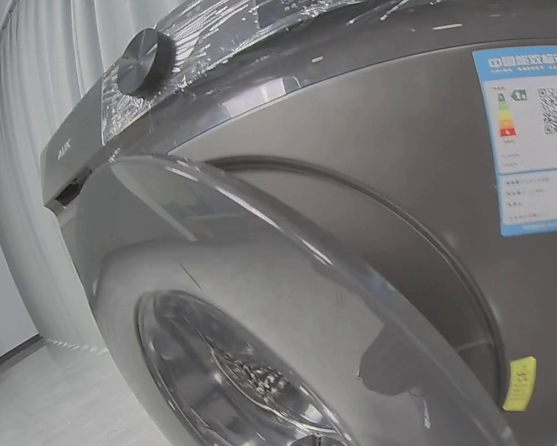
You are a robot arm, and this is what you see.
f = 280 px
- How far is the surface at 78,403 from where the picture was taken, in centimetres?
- About 118 cm.
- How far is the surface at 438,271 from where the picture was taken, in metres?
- About 0.17 m.
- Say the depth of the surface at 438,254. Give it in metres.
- About 0.17 m.
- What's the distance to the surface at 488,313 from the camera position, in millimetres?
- About 155 mm.
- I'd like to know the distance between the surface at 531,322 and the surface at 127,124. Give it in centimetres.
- About 37 cm.
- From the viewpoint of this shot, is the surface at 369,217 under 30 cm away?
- Yes.
